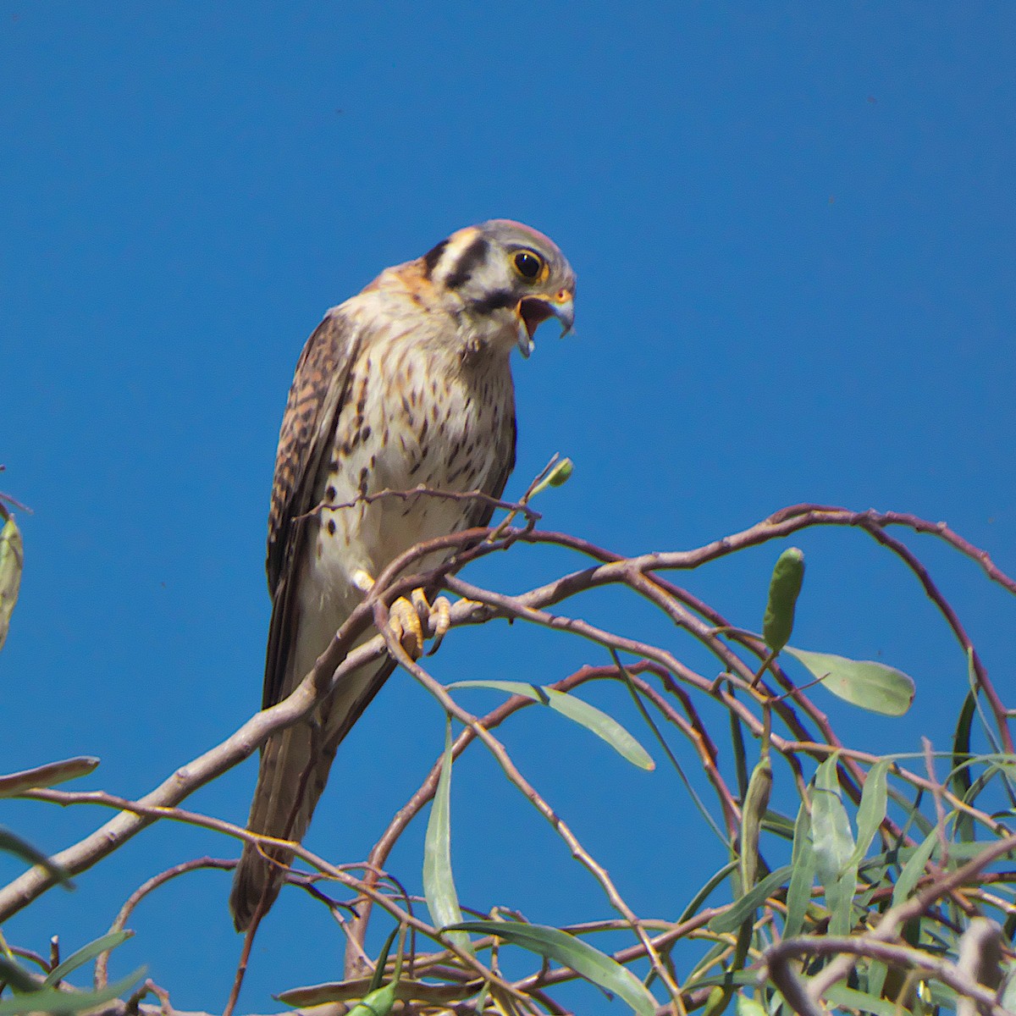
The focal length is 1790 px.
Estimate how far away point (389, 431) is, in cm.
52.6
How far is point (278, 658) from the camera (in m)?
0.550
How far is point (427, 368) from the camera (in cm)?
52.9
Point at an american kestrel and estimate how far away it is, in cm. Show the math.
Position in the image: (367, 443)
Edge pixels: (234, 920), (494, 219)
Apparent size = √((494 − 234)² + (920 − 219)²) = 748 px
Physical size ≈ 22.5 cm
Depth = focal length × physical size / apparent size = 1790 × 22.5 / 748 = 53.8 cm
